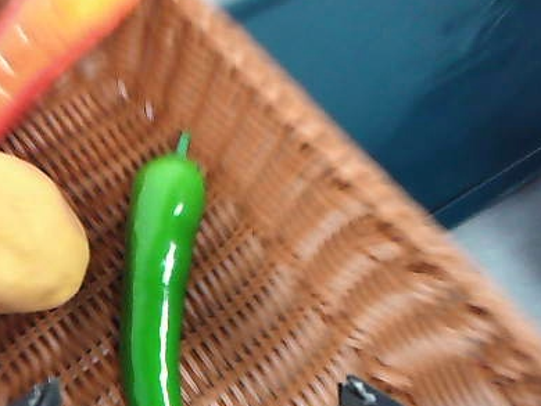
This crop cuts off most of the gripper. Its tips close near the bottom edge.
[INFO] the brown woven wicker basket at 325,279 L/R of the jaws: right
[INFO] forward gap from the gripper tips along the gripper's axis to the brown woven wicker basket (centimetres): 13.2
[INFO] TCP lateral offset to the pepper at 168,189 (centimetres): 1.3 left
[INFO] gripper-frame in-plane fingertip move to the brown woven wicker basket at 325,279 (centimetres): 5.2 right / 2.3 down
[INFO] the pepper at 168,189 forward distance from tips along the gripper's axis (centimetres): 13.5
